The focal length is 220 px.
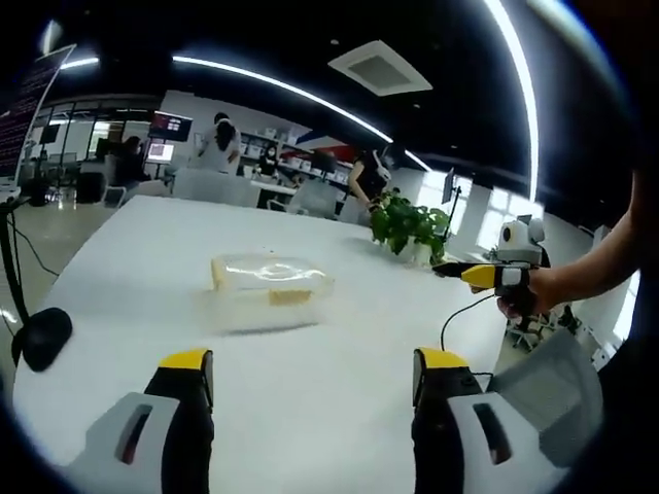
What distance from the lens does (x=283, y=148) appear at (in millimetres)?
5205

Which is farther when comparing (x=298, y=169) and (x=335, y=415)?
(x=298, y=169)

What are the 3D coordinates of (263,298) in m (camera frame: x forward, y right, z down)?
(0.258, -0.073, 0.061)

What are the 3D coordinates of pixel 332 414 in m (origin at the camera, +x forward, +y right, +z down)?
(0.180, 0.010, 0.172)

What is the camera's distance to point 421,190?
545.0 cm

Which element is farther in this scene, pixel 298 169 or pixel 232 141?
pixel 298 169

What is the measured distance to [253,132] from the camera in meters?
4.689

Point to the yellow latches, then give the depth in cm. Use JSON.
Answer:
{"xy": [289, 296], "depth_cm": 27.4}

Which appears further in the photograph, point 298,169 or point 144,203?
point 298,169

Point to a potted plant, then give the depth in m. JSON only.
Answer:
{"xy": [407, 226], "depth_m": 0.811}

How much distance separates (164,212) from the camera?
622 millimetres

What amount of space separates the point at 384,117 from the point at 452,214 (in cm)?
251.4

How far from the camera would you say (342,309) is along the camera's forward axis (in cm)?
40.5

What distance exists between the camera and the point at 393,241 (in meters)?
0.869

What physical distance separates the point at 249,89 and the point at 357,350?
17.270 feet

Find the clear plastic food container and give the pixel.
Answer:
(269, 289)

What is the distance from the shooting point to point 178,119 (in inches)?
82.28

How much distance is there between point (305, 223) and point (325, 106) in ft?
13.956

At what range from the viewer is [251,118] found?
14.853ft

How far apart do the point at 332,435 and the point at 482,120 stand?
3709 mm
